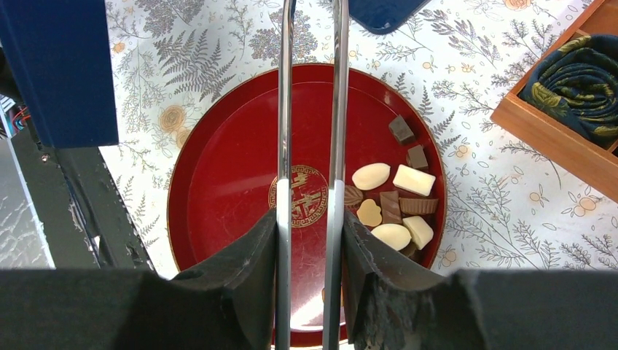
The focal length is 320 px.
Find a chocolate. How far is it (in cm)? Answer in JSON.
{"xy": [402, 133], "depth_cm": 31.5}
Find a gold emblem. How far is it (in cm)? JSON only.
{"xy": [310, 186], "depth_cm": 35.1}
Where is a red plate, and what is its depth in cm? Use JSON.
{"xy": [221, 191], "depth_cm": 37.7}
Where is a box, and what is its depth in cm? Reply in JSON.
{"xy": [591, 160], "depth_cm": 26.2}
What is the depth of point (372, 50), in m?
0.378
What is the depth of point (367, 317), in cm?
6.7
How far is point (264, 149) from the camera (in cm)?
37.6
